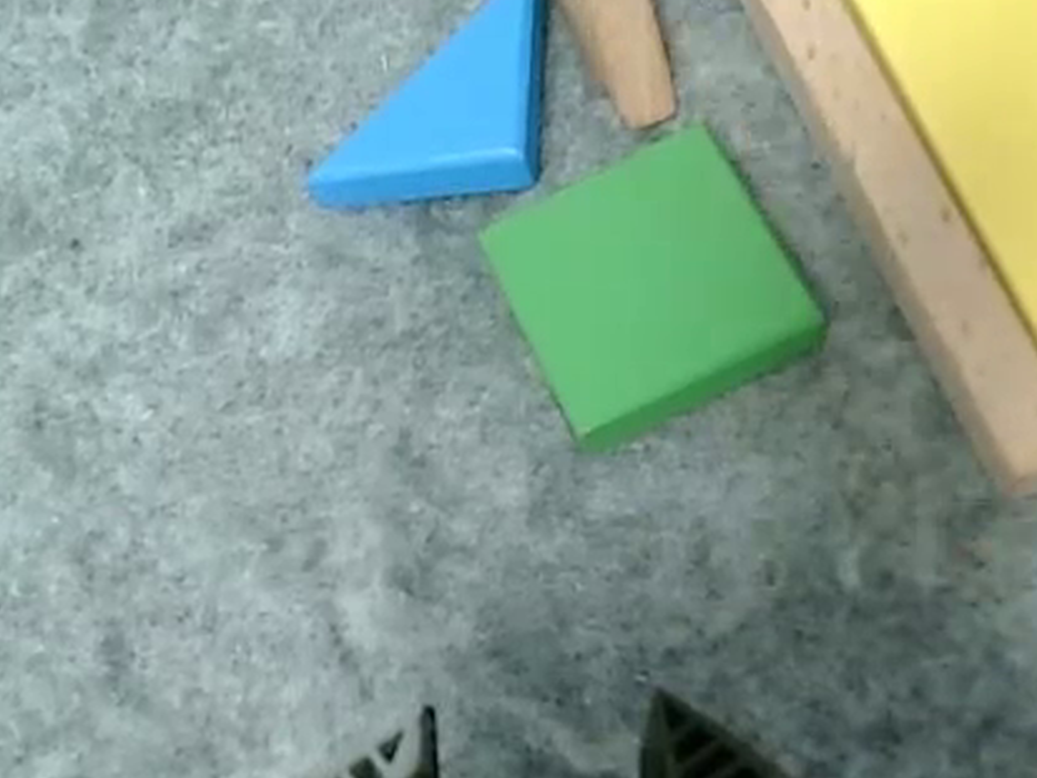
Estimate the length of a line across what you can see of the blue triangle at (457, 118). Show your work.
Physical size ≈ 2.4 cm
Edges: (415, 74), (525, 188)
Size in pixels = √((525 − 415)² + (188 − 74)²) = 158 px
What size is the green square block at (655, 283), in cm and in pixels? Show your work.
Physical size ≈ 3.4 cm
Edges: (534, 343), (766, 229)
Size in pixels = √((766 − 534)² + (343 − 229)²) = 258 px
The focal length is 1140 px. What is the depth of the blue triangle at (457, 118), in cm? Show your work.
Distance = focal length × physical size ÷ size in pixels = 1140 × 2.4 ÷ 158 = 17.3 cm
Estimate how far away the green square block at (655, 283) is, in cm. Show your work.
Distance = focal length × physical size ÷ size in pixels = 1140 × 3.4 ÷ 258 = 15.0 cm
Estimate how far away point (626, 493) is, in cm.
15.3
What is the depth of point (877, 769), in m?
0.138
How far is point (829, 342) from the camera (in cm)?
15.2
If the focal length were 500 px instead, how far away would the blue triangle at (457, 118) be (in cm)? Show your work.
Distance = focal length × physical size ÷ size in pixels = 500 × 2.4 ÷ 158 = 7.6 cm
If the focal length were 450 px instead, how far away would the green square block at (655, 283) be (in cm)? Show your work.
Distance = focal length × physical size ÷ size in pixels = 450 × 3.4 ÷ 258 = 5.9 cm
